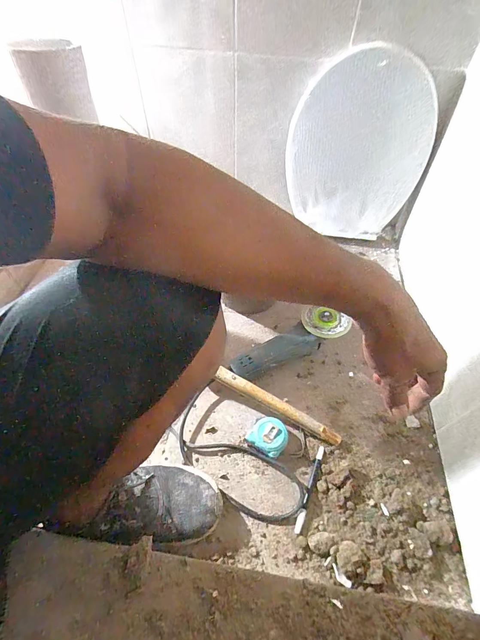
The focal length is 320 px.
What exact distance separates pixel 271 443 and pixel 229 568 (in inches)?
7.80

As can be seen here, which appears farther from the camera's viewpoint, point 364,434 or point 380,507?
point 364,434

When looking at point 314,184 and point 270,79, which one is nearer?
point 270,79

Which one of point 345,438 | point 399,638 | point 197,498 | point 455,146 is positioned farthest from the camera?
point 455,146

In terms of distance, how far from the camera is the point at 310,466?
0.57m

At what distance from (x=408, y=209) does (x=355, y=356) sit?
1.558 ft

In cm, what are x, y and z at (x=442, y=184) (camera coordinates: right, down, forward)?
(50.8, -34.0, 79.3)

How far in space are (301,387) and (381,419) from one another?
16.2 cm

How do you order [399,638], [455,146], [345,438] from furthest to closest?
1. [455,146]
2. [345,438]
3. [399,638]

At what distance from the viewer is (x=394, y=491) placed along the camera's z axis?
53.5 cm

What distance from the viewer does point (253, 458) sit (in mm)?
582

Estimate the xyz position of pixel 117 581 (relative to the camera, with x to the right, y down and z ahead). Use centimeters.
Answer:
(-16.0, 34.2, 41.4)

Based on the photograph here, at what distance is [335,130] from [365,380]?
60.9cm

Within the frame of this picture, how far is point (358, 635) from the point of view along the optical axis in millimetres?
373

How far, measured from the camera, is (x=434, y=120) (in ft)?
2.34

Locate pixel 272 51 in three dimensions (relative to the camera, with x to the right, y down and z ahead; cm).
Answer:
(7.3, -59.3, 69.9)

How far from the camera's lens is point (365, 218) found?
87.0 centimetres

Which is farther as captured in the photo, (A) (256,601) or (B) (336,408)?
(B) (336,408)

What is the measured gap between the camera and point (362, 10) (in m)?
0.63

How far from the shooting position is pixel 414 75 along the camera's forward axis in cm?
68.2

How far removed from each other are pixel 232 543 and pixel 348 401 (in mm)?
329

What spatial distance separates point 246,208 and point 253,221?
0.01 meters

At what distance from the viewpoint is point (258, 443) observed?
574 mm
